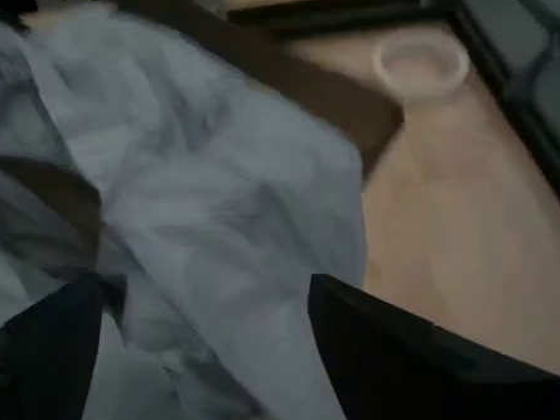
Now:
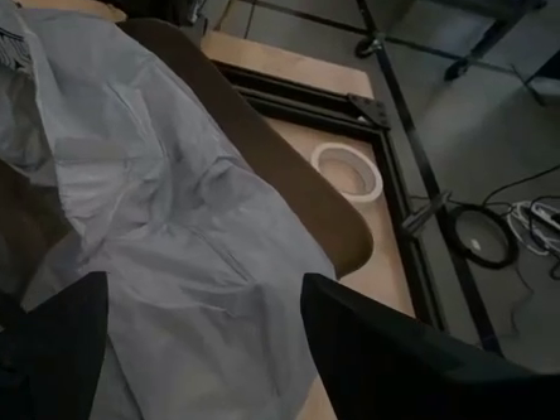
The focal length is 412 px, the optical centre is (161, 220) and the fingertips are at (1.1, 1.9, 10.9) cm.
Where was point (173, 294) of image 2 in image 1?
[185, 213]
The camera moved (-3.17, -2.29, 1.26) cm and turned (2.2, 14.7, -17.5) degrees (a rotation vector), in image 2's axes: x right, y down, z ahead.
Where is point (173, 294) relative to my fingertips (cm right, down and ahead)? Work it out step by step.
In image 1: (185, 213)
Lens distortion: small
Without the rotation = (185, 213) rotated by (-2.2, -14.7, 17.5) degrees = (78, 220)
Disparity in x = 78 - 173 = -95 px
Pixels from centre = 78 - 161 = -83 px
Depth = (focal length * move right - pixels from centre * move ahead) / disparity = (412 * (-3.17) - (-83) * 1.26) / (-95) = (-1306.04 - (-104.58)) / (-95) = -1201.46 / (-95) = 12.6 cm
Right of the camera = (x - centre x) * depth / focal length = (173 - 161) * 12.6 / 412 = 0.4 cm
Down from the camera = (y - centre y) * depth / focal length = (294 - 220) * 12.6 / 412 = 2.3 cm
From the fingertips = (right, down, depth) - fingertips = (0.4, 2.3, 12.6) - (1.1, 1.9, 10.9) = (-0.7, 0.4, 1.7) cm
Between the fingers? maybe
